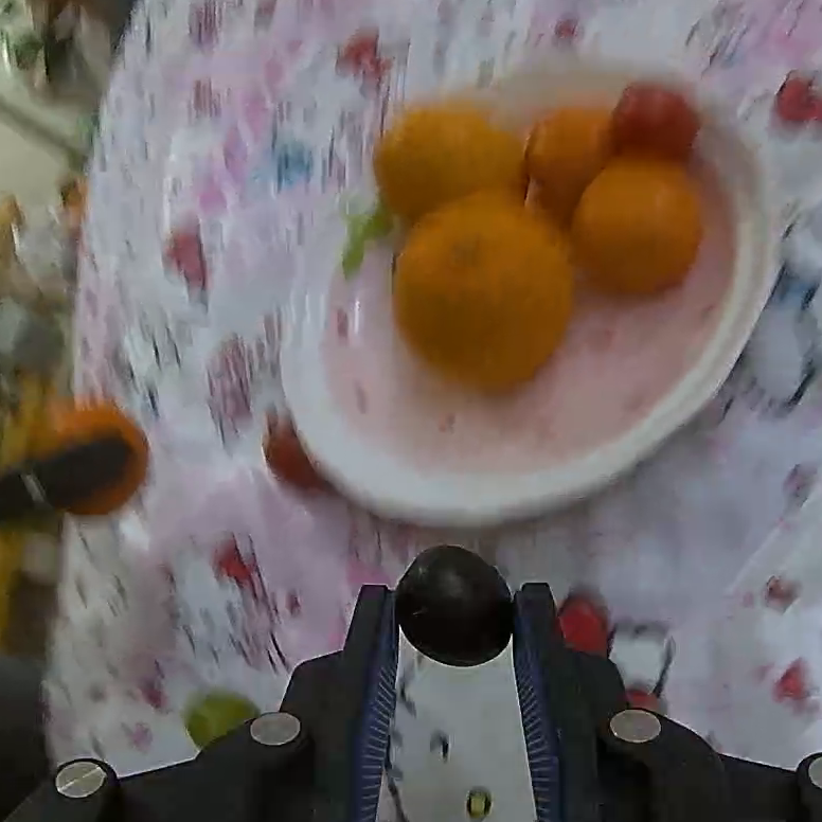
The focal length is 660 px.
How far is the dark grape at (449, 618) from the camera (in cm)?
12.5
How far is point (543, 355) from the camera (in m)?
0.213
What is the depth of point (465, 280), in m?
0.195
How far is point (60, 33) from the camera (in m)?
0.625
